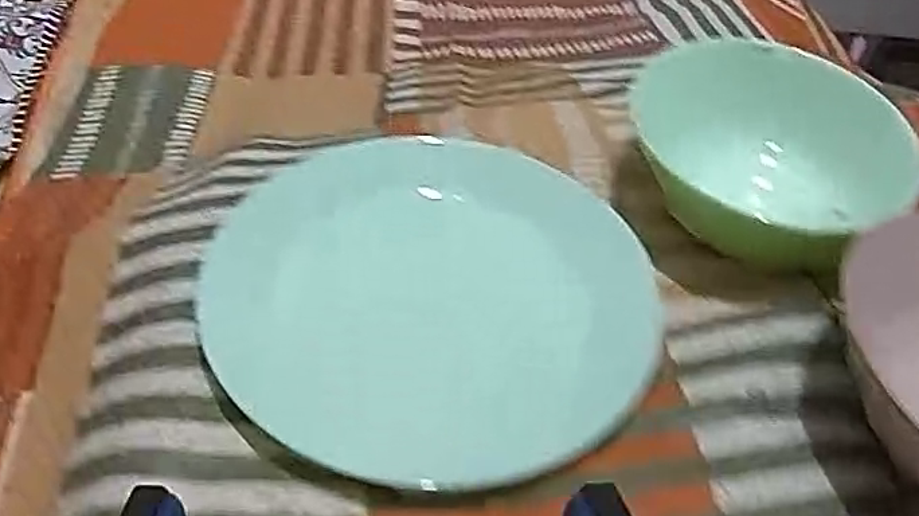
Suppose the image is mirrored so that its top and bottom trade places. Is the green bowl at [778, 152] then on the right or left side?
A. right
B. left
Answer: A
Say someone nudges the green bowl at [778, 152] straight away from the middle of the picture. Would it slide right or left?
A. left
B. right
Answer: B
